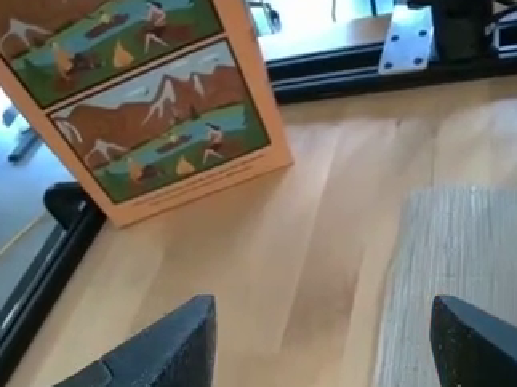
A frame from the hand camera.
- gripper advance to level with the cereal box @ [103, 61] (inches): 13
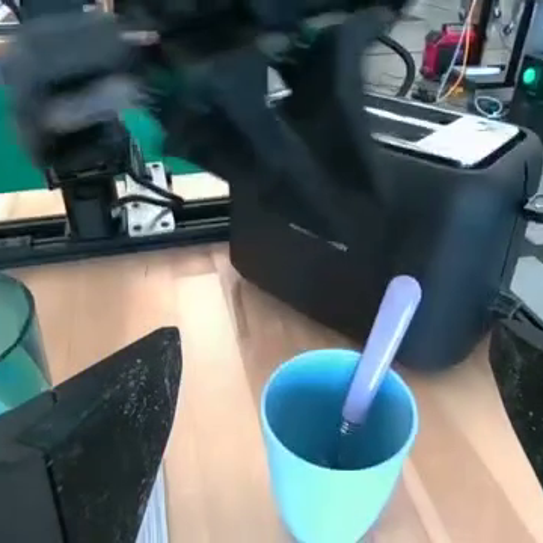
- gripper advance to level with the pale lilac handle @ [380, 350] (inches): 5
